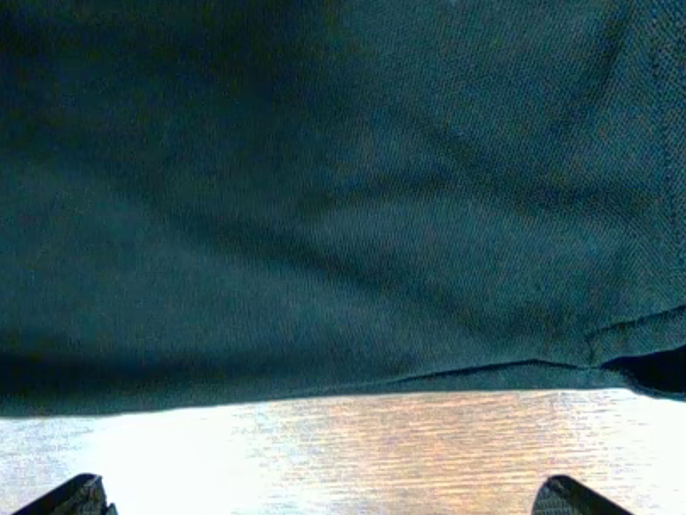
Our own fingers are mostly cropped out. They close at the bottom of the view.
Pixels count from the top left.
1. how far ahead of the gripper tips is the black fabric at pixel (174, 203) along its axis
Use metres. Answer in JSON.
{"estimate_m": 0.097}
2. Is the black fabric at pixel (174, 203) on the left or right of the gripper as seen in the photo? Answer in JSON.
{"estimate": "left"}
